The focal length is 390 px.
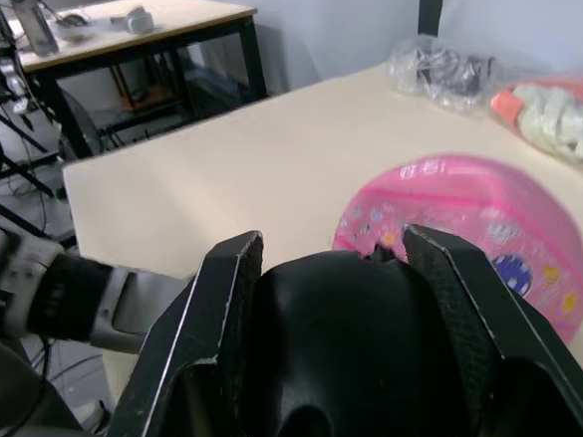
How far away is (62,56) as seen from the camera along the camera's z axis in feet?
4.129

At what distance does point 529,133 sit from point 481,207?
16.23 inches

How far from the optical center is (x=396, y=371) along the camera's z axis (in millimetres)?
65

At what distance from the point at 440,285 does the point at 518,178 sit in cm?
21.3

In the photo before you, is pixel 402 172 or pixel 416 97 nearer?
pixel 402 172

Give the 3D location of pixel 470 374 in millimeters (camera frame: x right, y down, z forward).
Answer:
(29, 26, 63)

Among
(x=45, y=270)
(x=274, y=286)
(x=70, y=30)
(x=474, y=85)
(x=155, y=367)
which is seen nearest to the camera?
(x=155, y=367)

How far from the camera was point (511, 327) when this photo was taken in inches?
2.33

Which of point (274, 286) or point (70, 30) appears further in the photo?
point (70, 30)

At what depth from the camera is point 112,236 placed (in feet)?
1.769

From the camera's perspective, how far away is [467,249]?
7.4cm

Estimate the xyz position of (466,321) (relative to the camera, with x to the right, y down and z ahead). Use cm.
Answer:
(2.9, 1.7, 6.4)

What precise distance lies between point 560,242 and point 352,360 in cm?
22.5

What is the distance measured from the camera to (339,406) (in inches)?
2.40

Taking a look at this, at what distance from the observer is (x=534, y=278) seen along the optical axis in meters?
0.219

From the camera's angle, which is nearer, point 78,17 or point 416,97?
point 416,97

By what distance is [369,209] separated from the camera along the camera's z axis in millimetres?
303

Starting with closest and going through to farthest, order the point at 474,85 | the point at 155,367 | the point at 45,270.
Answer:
the point at 155,367
the point at 45,270
the point at 474,85

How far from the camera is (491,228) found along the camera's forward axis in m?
0.224

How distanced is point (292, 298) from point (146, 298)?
0.800 feet

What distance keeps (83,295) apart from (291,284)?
24.3 cm

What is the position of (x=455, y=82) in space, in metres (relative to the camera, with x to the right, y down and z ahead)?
(0.293, -0.243, 0.684)

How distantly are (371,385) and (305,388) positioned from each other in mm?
11
